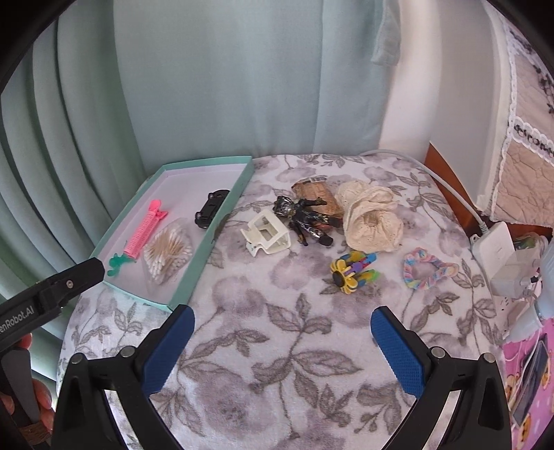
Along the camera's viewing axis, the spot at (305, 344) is 181 mm out.
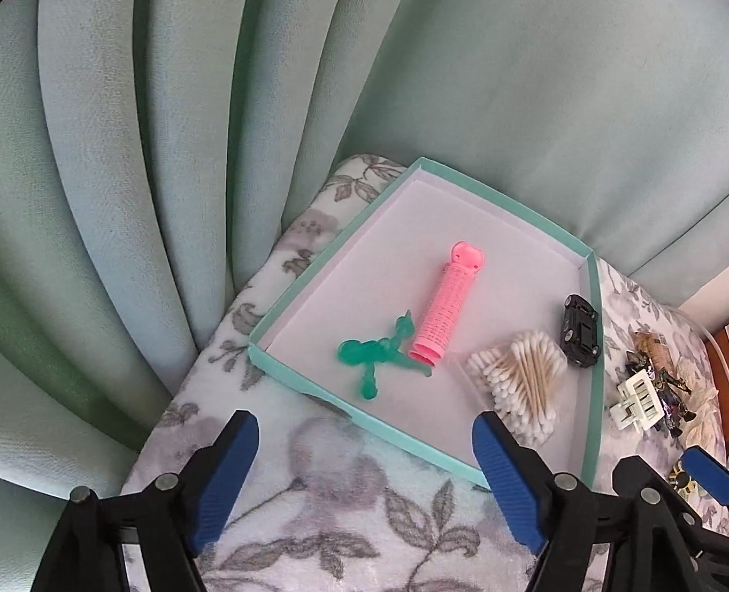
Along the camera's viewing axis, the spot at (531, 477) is 66 mm out.
